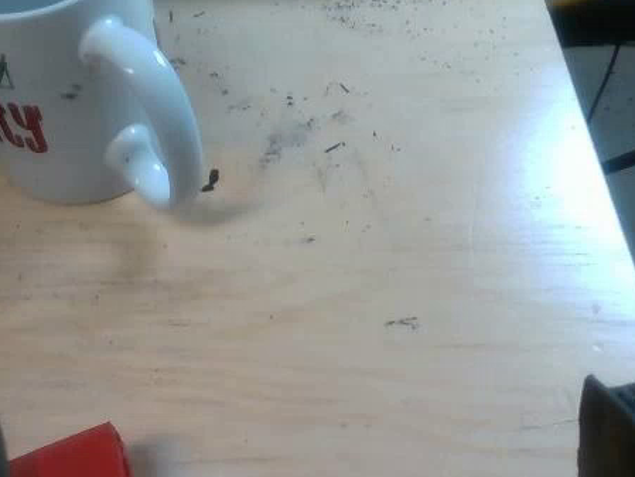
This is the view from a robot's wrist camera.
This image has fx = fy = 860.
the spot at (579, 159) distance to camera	372 millimeters
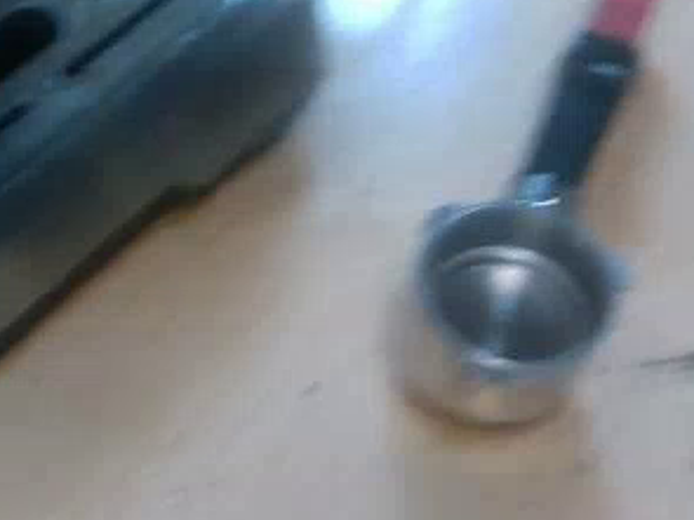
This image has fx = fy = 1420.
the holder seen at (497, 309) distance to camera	428 millimeters
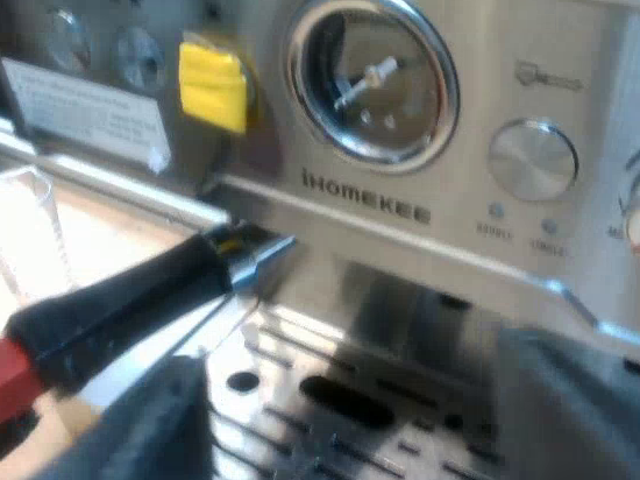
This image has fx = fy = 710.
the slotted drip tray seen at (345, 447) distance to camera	354 millimeters
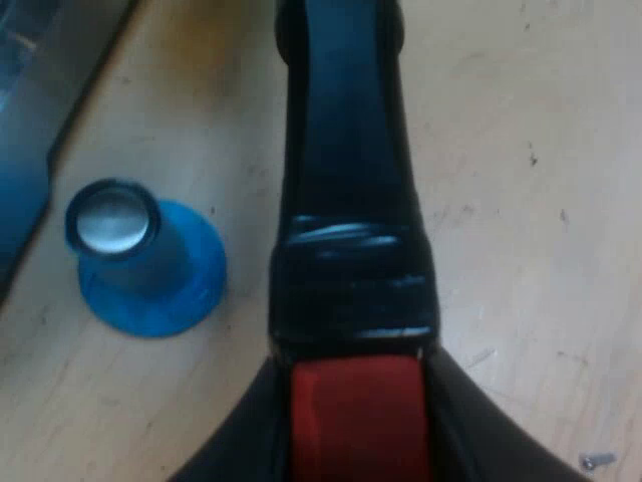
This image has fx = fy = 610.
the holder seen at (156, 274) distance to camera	185 millimeters
